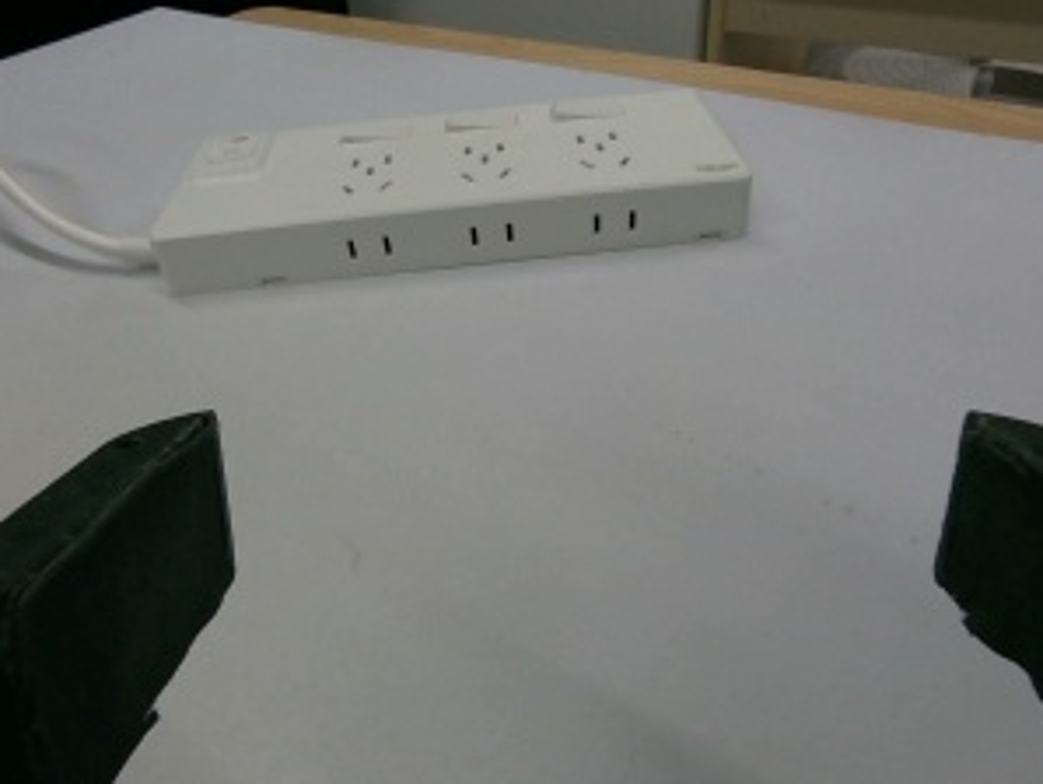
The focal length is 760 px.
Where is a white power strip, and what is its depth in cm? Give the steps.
Location: (516, 183)
Edge pixels: (157, 219), (739, 160)
Span in the image = √((739 - 157)² + (219 - 160)²) = 585 px
Physical span ≈ 21.1 cm
Depth = focal length × physical span / span in the image = 760 × 21.1 / 585 = 27.4 cm
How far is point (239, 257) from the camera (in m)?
0.27
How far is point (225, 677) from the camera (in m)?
0.16
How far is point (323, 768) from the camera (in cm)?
14.4
